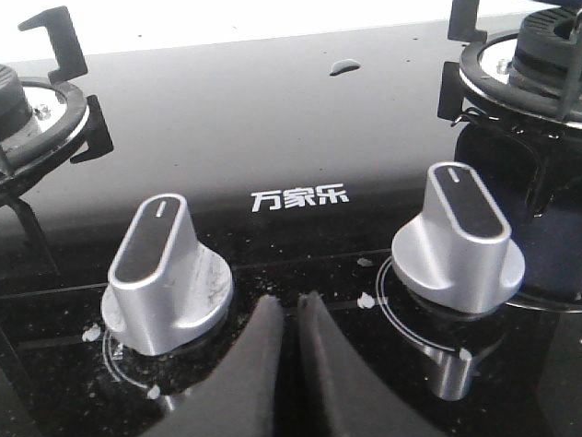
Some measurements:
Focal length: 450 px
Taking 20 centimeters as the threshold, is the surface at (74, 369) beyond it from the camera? no
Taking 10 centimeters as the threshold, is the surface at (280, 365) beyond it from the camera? no
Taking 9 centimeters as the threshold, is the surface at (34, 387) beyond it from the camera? yes
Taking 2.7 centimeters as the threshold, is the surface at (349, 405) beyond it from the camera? yes
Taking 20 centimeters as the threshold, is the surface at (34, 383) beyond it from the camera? no
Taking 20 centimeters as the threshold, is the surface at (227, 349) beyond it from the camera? no
